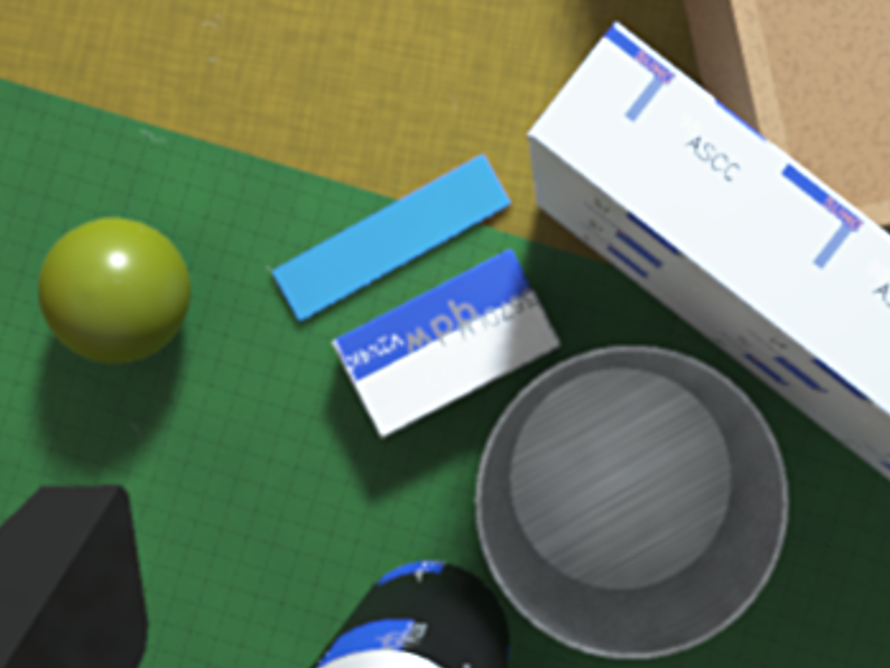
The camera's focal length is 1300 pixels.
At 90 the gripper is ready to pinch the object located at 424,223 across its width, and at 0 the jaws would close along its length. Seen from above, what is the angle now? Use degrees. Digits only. 29
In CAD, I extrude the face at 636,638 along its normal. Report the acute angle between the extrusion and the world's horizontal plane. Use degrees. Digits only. 5
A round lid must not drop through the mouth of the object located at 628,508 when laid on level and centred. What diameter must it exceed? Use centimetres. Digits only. 8.7
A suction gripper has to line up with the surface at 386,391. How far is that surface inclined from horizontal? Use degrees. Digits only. 0
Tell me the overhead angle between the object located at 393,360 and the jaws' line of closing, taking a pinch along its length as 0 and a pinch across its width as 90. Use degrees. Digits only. 27
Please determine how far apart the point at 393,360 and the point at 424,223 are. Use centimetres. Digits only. 5.0
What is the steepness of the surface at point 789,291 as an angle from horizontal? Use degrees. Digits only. 0
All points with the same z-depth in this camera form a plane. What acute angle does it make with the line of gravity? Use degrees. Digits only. 85
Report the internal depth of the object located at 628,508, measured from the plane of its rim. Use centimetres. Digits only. 6.3
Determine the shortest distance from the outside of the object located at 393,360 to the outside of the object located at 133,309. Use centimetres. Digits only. 4.7
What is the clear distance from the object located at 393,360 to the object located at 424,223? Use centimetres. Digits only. 1.3
